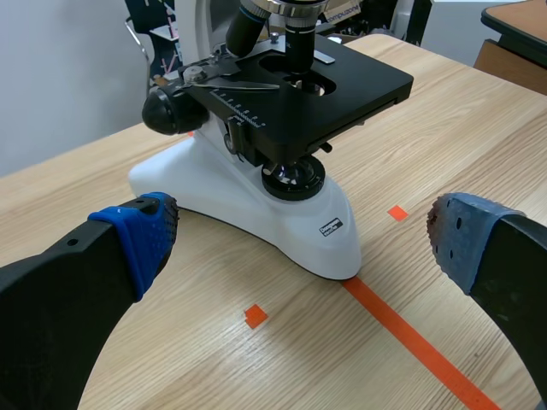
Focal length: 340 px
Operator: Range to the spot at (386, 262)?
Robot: ~36.6 cm
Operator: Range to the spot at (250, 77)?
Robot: ~26.4 cm
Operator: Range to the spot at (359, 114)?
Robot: ~24.0 cm
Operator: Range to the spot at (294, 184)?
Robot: ~32.6 cm
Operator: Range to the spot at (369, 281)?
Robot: ~35.0 cm
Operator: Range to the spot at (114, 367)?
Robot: ~29.5 cm
